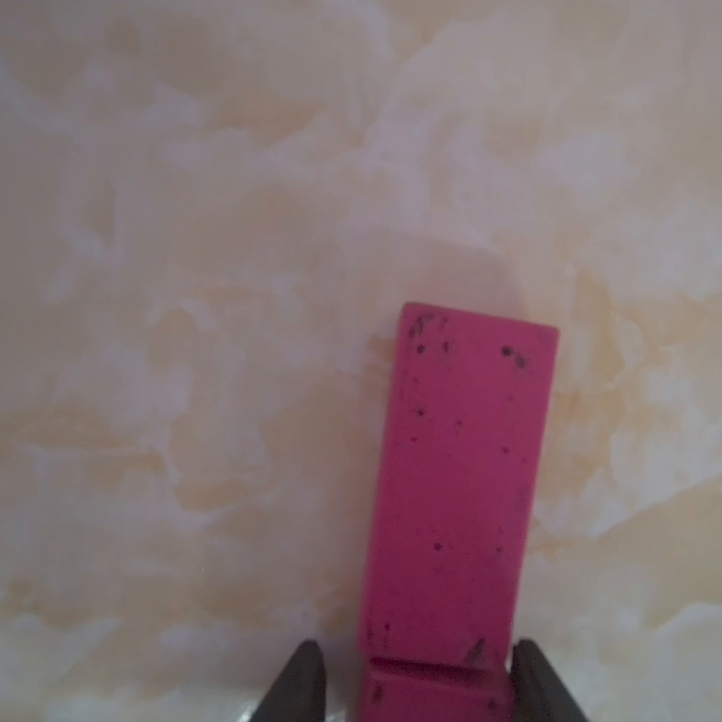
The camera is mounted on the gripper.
What lateral correction lines the TCP up with the block at (466, 600)?
right 0.8 centimetres
In its own camera frame, must the tool tip rise or drop to point straight at the block at (466, 600)?
up
